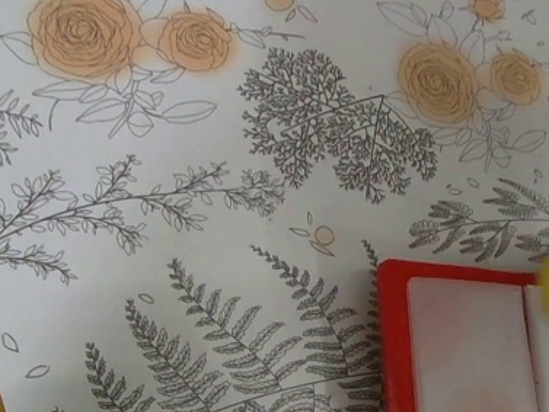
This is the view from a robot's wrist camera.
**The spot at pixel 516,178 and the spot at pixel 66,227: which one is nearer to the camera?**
It's the spot at pixel 66,227.

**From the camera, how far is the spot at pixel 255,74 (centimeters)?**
22.4cm from the camera.

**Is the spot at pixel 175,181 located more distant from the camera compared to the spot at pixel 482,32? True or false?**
False

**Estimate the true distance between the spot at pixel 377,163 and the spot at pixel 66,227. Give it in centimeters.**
12.0cm

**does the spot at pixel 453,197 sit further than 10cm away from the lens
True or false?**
True

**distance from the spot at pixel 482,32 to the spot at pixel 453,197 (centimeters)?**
About 8.6cm, straight-line.

